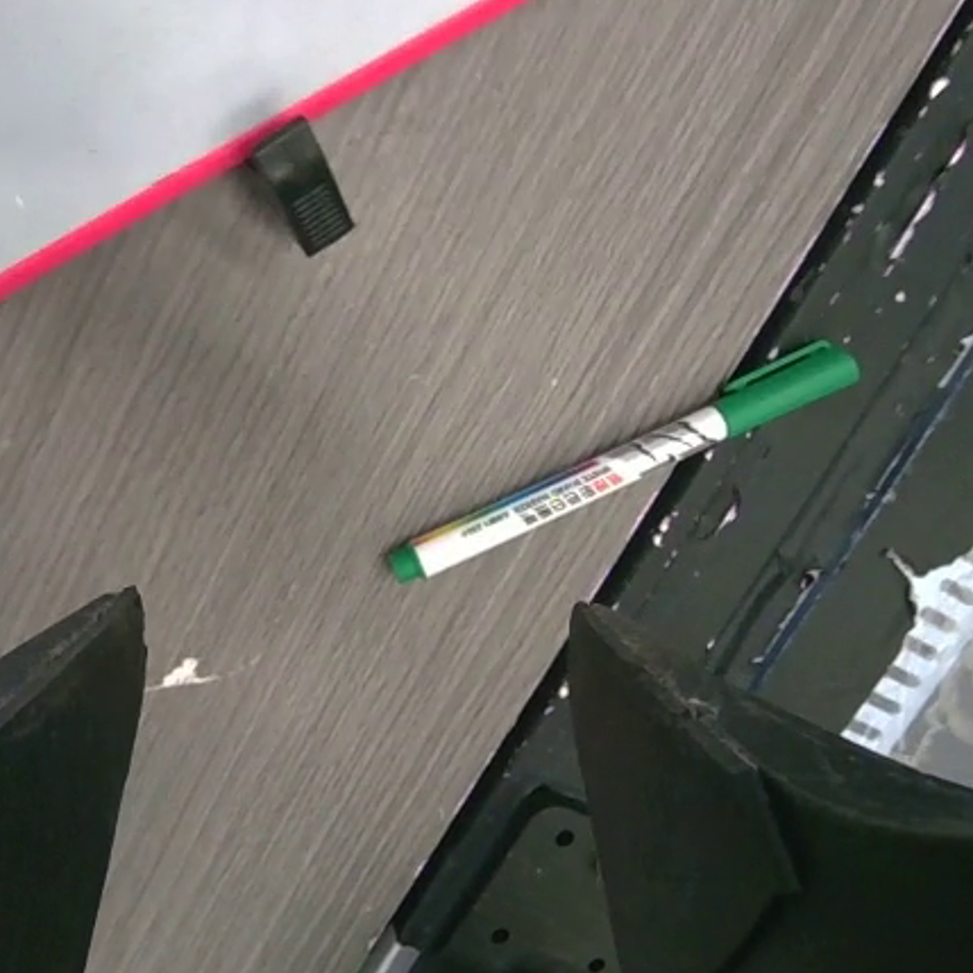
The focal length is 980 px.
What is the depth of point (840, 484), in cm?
29.5
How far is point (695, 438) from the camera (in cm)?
26.9
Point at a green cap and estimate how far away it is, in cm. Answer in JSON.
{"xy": [813, 370], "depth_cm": 27.1}
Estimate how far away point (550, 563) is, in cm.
28.5
